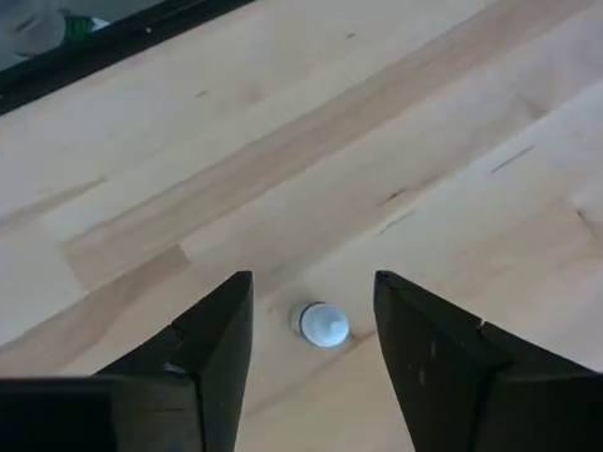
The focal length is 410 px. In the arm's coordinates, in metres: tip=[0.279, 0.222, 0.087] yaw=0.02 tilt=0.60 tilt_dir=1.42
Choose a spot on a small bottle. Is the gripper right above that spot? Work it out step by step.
Small bottle: pixel (319, 322)
Going straight down, the gripper lands at: (283, 306)
Offset right in the picture ≈ 0.011 m
Offset up in the picture ≈ -0.007 m
Picture right, in the arm's axes = (cos(yaw), sin(yaw)) = (cos(0.02), sin(0.02)) = (1.000, 0.020)
Picture up, in the arm's axes = (-sin(yaw), cos(yaw)) = (-0.020, 1.000)
Move = offset right × picture right + offset up × picture up = 0.011 × (1.000, 0.020) + (-0.007) × (-0.020, 1.000) = (0.011, -0.007) m
Target = tip + move = (0.279, 0.222) + (0.011, -0.007) = (0.290, 0.215) m
Distance to move = √(0.011² + (-0.007)²) = 0.013 m
Lined up (within 0.02 m)? 0.013 < 0.02, so yes
